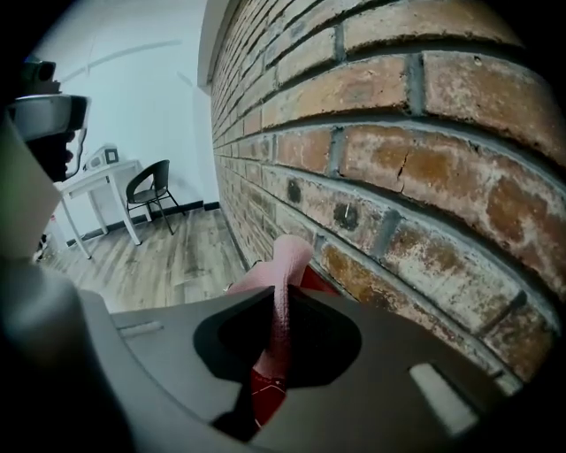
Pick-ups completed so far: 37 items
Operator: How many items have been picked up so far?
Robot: 37 items have been picked up so far.
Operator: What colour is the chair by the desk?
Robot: The chair is black.
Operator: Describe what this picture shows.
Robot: A wide-angle view from a gripper shows a pink and red item up close, a brick wall on the right, and a white desk with a dark chair on a wood-look floor in the background.
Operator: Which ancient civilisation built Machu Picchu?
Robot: The Inca
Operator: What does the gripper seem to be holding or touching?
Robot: It seems to be holding a soft-looking pink item with a red part at the lower end.
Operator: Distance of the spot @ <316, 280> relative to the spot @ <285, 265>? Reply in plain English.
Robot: The distance from the spot @ <285, 265> to the spot @ <316, 280> is 5.8 cm.
